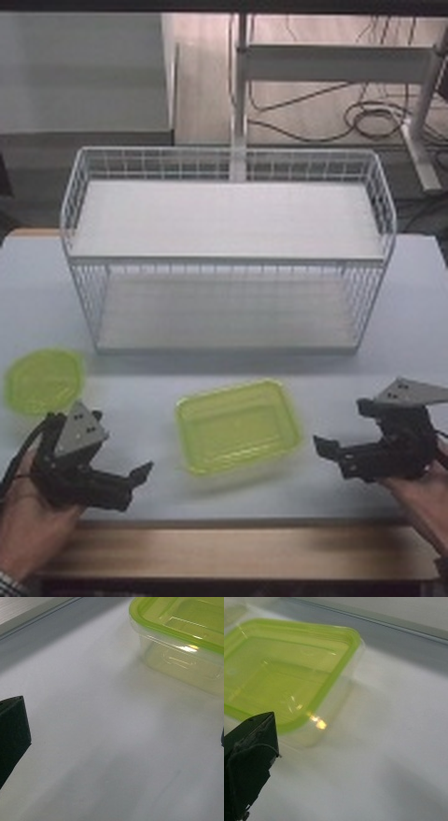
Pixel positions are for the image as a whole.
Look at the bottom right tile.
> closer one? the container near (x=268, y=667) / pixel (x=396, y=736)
Pixel (x=396, y=736)
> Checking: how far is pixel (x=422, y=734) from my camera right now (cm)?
15.3 cm
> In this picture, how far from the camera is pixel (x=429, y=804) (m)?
0.125 m
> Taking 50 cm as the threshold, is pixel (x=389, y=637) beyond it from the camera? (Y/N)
N
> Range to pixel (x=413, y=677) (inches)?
7.4 in
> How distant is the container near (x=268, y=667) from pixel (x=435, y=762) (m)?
0.199 m
